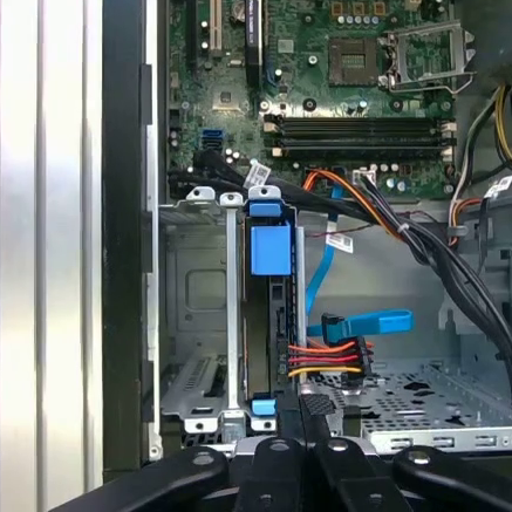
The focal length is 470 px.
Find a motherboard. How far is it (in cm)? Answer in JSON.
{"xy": [315, 57], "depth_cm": 39.5}
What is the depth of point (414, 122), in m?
0.393
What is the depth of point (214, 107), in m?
0.392
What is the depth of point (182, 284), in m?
0.400
